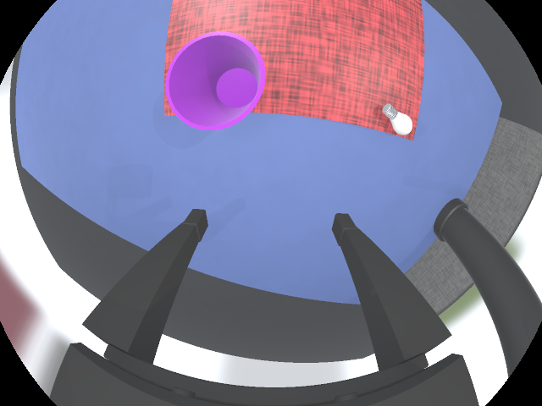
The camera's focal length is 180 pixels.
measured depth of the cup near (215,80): 15.5 centimetres
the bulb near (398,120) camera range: 15.3 centimetres
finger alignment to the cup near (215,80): left: 5.8 centimetres; up: 9.9 centimetres
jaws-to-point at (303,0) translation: right: 3.4 centimetres; up: 20.2 centimetres; forward: 10.7 centimetres
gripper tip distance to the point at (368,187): 17.6 centimetres
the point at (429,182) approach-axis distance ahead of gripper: 11.1 centimetres
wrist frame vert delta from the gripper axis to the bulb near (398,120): up: 6.8 centimetres
